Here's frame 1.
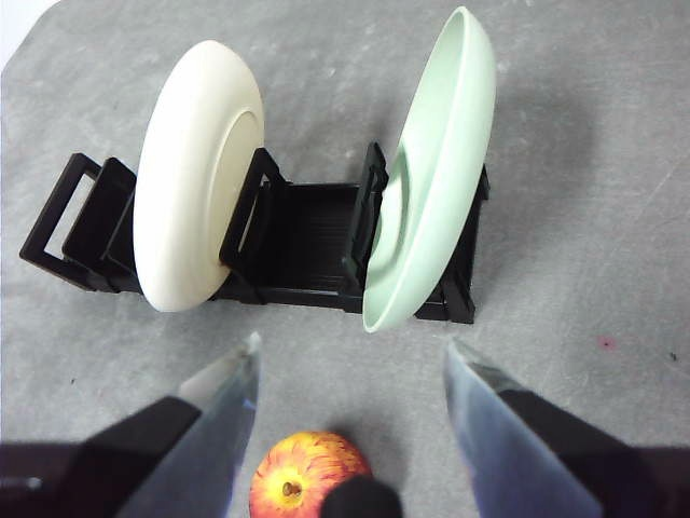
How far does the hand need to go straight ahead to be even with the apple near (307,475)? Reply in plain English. About 10 centimeters along the axis.
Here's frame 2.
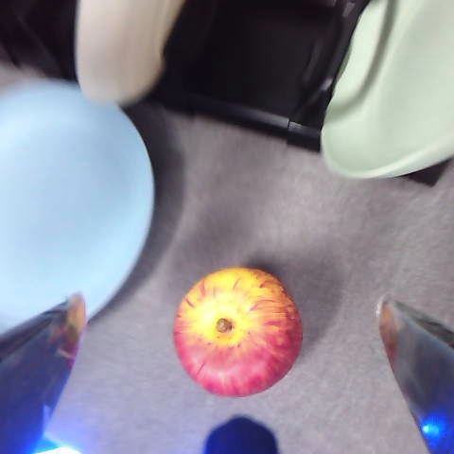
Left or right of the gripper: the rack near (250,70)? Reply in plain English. From what I can see, right.
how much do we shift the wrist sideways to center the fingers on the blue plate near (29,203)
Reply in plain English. It comes to 16 centimeters to the left.
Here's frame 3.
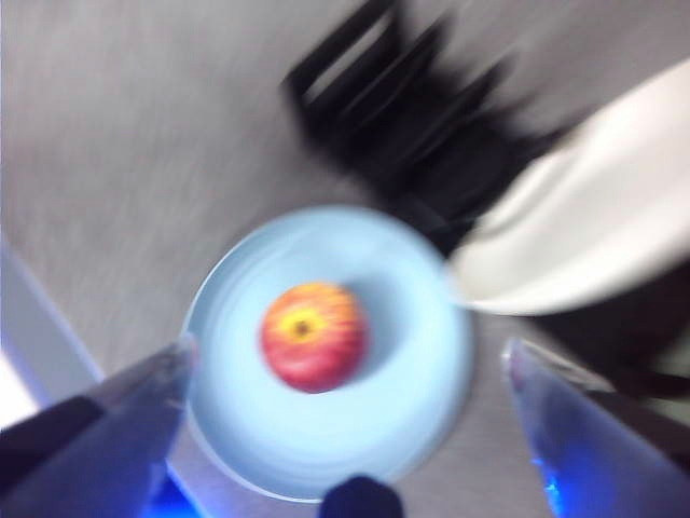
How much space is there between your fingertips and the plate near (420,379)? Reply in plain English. 22 centimeters.
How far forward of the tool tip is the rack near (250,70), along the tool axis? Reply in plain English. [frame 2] Roughly 23 centimeters.
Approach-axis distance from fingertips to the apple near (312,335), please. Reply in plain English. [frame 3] 14 centimeters in the pointing direction.
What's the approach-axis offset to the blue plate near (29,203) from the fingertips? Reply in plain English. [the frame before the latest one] About 20 centimeters along the axis.
